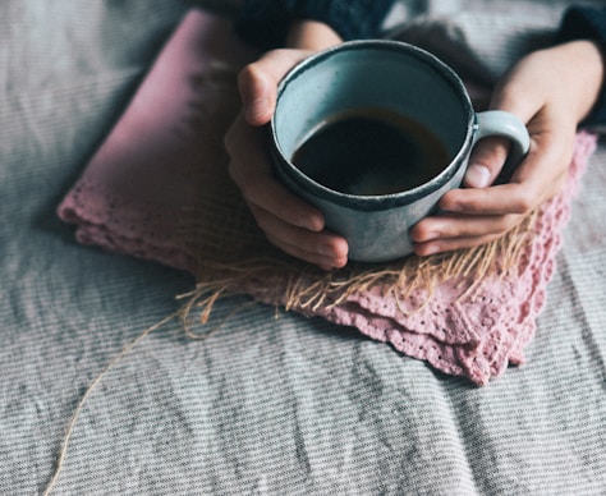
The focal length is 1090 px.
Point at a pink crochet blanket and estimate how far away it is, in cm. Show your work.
Position in the image: (197, 179)
Edge pixels: (109, 137), (531, 333)
Size in pixels = √((531 - 109)² + (333 - 137)²) = 465 px
Real size ≈ 23.4 cm
Distance = focal length × real size / size in pixels = 1090 × 23.4 / 465 = 54.9 cm
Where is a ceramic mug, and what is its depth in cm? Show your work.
Position in the image: (390, 104)
Edge pixels: (272, 147), (526, 129)
Size in pixels = √((526 - 272)² + (147 - 129)²) = 255 px
Real size ≈ 11.6 cm
Distance = focal length × real size / size in pixels = 1090 × 11.6 / 255 = 49.6 cm
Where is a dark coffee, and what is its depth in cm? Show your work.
Position in the image: (371, 152)
Edge pixels: (293, 154), (448, 154)
Size in pixels = 448 - 293 = 155 px
Real size ≈ 7.2 cm
Distance = focal length × real size / size in pixels = 1090 × 7.2 / 155 = 50.6 cm
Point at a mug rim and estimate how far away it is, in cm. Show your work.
Position in the image: (393, 196)
Edge pixels: (278, 160), (469, 99)
Size in pixels = √((469 - 278)² + (160 - 99)²) = 201 px
Real size ≈ 8.4 cm
Distance = focal length × real size / size in pixels = 1090 × 8.4 / 201 = 45.6 cm
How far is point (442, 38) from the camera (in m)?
0.59
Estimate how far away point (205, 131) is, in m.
0.58
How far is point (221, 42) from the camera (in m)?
0.62
